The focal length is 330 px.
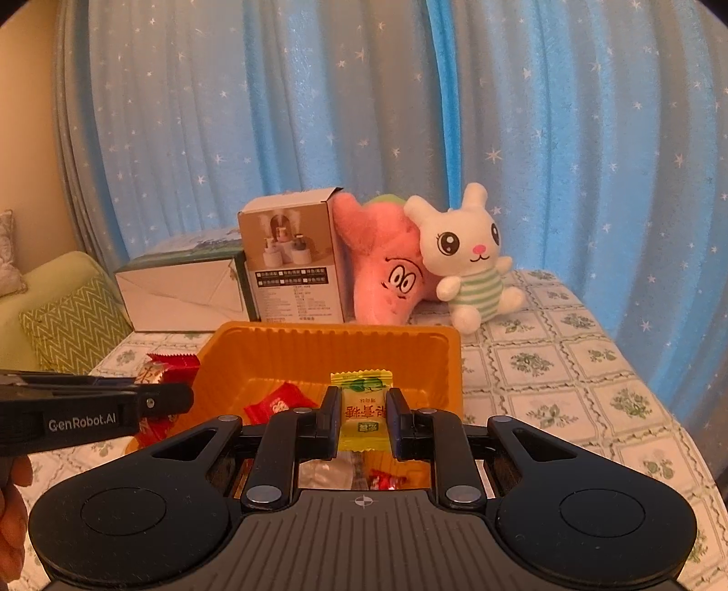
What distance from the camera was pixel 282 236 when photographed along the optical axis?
451 mm

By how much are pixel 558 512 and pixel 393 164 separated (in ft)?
2.031

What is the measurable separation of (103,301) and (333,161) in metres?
0.991

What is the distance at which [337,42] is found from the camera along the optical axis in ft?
1.755

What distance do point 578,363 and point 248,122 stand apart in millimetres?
834

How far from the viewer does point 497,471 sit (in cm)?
7.6

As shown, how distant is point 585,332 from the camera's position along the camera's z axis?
1.316 feet

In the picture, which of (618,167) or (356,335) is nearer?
(356,335)

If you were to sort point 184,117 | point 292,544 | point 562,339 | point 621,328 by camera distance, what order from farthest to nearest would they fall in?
1. point 184,117
2. point 621,328
3. point 562,339
4. point 292,544

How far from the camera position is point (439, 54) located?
45.9 centimetres

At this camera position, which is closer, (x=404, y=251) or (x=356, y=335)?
(x=356, y=335)

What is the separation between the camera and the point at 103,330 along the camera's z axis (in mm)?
953

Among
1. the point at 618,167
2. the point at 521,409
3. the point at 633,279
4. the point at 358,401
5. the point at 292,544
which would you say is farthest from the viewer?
the point at 633,279

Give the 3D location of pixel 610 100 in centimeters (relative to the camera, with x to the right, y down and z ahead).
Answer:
(47.0, -40.7, 41.7)

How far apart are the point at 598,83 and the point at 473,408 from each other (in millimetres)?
633

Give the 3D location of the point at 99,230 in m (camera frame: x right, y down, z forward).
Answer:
(-1.091, -0.347, 1.066)

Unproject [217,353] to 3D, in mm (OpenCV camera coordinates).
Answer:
(-165, 44, 360)

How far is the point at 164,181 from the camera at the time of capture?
87.7 cm

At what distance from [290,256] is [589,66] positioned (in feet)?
2.160

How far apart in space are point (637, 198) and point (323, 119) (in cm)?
67.8

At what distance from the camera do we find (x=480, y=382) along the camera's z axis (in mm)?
357

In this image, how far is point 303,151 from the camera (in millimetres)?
686

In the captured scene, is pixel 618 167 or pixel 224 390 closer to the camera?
pixel 224 390
